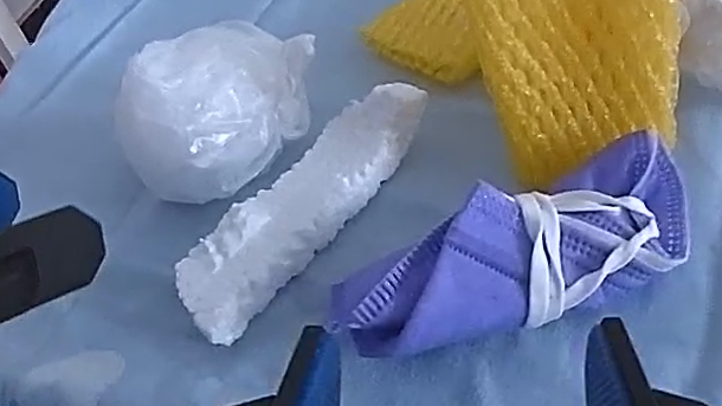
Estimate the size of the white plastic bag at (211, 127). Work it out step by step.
True span ≈ 5.7 cm
Endpoints: (207, 201), (217, 24)
Apparent span = √((217 − 207)² + (201 − 24)²) = 177 px
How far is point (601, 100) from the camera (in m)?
0.203
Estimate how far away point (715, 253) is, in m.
0.195
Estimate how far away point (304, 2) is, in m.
0.317
